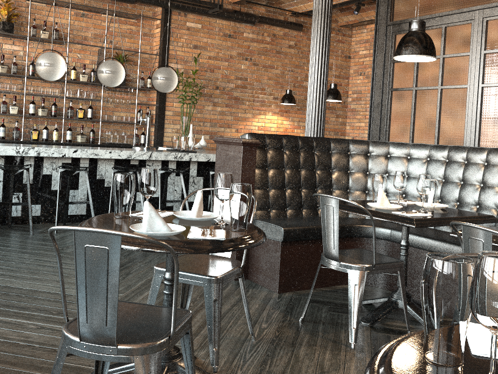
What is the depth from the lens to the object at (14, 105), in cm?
785.0
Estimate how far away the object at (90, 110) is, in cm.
847.9
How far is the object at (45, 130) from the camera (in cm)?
812.7
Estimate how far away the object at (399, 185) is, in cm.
377.4
